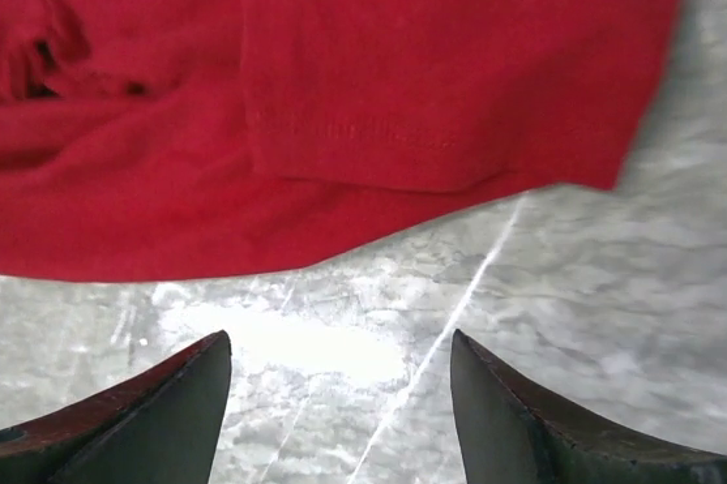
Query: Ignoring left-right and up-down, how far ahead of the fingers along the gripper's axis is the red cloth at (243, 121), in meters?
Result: It's 0.130 m.
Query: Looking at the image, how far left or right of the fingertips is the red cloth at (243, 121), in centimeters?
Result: 4.9 cm left or so.
